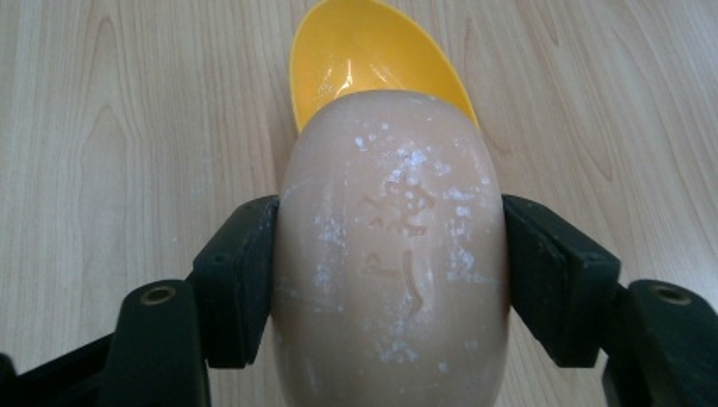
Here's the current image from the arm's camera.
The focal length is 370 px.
> Which is the more faraway one, the spot at (44, 185) or the spot at (215, 243)?
Options: the spot at (44, 185) | the spot at (215, 243)
the spot at (44, 185)
> Which is the more faraway one, the pale peach oval soap bar seen at (390, 255) or the spot at (649, 202)?
Options: the spot at (649, 202) | the pale peach oval soap bar seen at (390, 255)
the spot at (649, 202)
> Which is the more faraway one, the spot at (198, 68) or the spot at (424, 375)?
Options: the spot at (198, 68) | the spot at (424, 375)
the spot at (198, 68)
> Which is the more faraway one, the spot at (564, 83) or the spot at (229, 316)?
Options: the spot at (564, 83) | the spot at (229, 316)
the spot at (564, 83)
> Between the spot at (198, 68) and the pale peach oval soap bar seen at (390, 255), how far is it?
Options: 14 centimeters | 20 centimeters | 29 centimeters
20 centimeters
> How far apart are the spot at (424, 375) and the spot at (215, 243) in real space, point to point?
Options: 5 centimeters | 7 centimeters | 12 centimeters | 3 centimeters
5 centimeters
